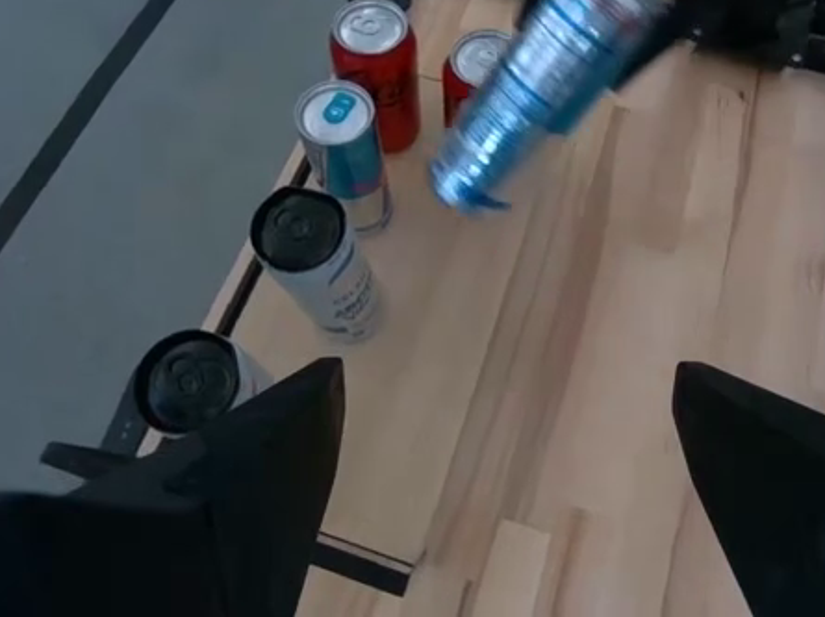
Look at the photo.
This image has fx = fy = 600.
open gripper how much for the blue can at column 332, row 110? No need to be exact.

5 cm

depth of the blue can at column 332, row 110
No need to be exact.

40 cm

Estimate depth: the red can at column 375, row 45. No need to be exact.

43 cm

